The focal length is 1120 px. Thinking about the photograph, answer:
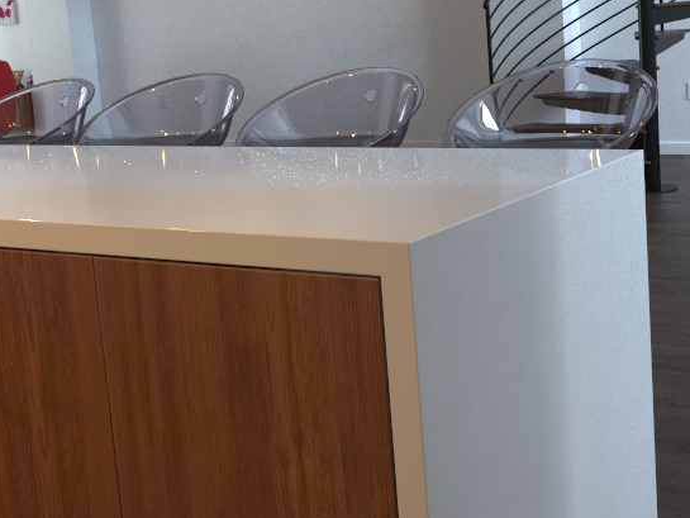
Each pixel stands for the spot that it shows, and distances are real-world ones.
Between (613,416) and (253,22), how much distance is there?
8368 mm

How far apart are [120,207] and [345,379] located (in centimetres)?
61

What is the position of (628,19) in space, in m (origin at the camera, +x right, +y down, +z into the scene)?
(2.09, -1.76, 8.04)

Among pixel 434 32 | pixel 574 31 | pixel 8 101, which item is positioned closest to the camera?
pixel 8 101

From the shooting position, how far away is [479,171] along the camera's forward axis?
2.10 metres

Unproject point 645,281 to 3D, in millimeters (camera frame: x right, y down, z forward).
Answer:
(613, 48, 2264)

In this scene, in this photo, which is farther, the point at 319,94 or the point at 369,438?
the point at 319,94

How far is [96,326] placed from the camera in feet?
6.27

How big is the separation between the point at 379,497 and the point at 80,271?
640 mm

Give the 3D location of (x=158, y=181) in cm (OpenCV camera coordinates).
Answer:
(-37, -16, 230)

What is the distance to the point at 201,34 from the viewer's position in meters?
10.4

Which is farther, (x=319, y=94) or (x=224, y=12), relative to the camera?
(x=224, y=12)

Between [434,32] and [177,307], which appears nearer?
[177,307]

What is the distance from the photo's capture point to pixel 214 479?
6.00ft

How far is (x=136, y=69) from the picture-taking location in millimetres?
11008

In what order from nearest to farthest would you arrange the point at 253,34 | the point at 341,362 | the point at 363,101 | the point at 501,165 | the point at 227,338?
the point at 341,362, the point at 227,338, the point at 501,165, the point at 363,101, the point at 253,34

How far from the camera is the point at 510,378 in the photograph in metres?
1.78

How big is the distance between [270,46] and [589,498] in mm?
8341

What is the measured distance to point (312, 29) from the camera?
31.8 feet

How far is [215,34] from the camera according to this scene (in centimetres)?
1033

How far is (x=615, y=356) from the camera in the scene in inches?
84.7

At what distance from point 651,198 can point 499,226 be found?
4.94m

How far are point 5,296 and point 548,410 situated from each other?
97 centimetres
